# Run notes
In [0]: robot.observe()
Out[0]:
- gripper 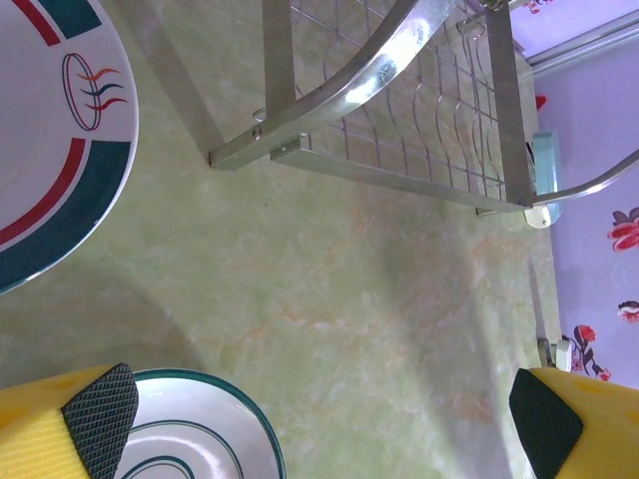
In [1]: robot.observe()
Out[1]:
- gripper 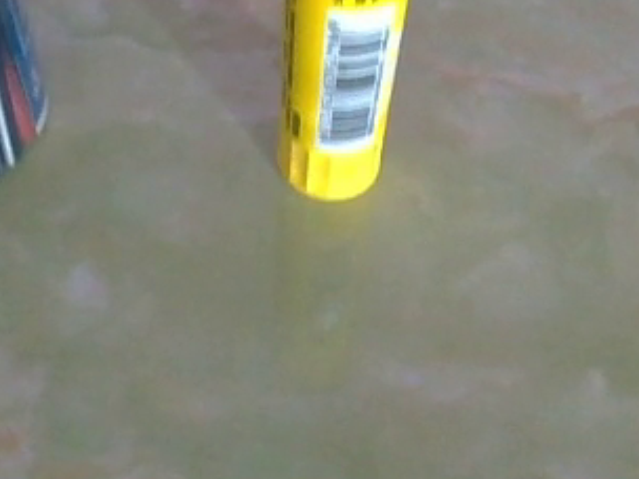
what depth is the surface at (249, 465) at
16.8 centimeters
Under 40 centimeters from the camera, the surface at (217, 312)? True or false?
True
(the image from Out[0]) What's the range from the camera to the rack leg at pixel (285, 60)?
23.2 centimeters
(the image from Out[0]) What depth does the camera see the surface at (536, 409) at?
8.4 centimeters
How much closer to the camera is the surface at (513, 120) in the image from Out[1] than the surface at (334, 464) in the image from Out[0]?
7.3 centimeters
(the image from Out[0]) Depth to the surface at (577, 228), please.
73.7 centimeters
